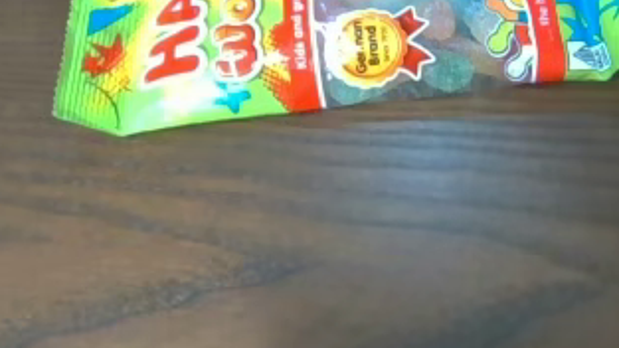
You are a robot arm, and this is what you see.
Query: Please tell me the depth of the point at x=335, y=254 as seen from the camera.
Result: 19.2 cm
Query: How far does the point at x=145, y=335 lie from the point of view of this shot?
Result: 18.7 cm
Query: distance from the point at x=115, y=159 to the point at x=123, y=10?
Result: 5.5 cm
